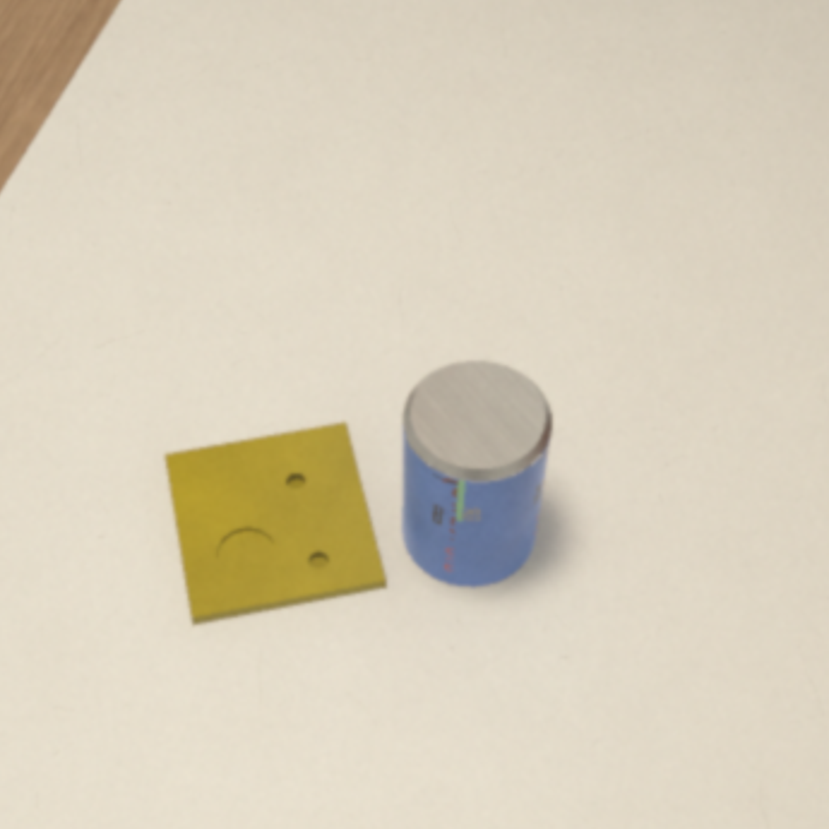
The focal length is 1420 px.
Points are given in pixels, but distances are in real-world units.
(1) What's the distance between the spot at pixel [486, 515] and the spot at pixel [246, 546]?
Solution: 0.147 m
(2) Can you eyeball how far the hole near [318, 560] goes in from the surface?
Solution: 0.006 m
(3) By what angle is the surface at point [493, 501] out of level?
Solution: 90°
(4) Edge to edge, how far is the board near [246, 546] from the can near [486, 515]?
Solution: 0.014 m
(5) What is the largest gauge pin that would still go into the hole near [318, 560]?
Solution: 0.011 m
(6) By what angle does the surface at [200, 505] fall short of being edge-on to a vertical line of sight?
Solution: 90°
